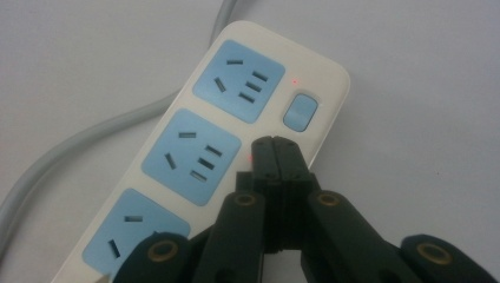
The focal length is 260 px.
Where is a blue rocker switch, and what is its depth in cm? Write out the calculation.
Position in the image: (300, 110)
Opposite edges: (289, 106), (310, 118)
Size in pixels = √((310 − 289)² + (118 − 106)²) = 24 px
Real size ≈ 1.1 cm
Depth = focal length × real size ÷ size in pixels = 260 × 1.1 ÷ 24 = 11.9 cm
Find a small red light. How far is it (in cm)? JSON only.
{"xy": [294, 81], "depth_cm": 12.1}
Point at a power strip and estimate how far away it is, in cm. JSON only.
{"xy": [176, 116], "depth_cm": 11.7}
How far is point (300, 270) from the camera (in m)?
0.129
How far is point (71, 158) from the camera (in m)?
0.143
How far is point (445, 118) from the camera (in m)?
0.146
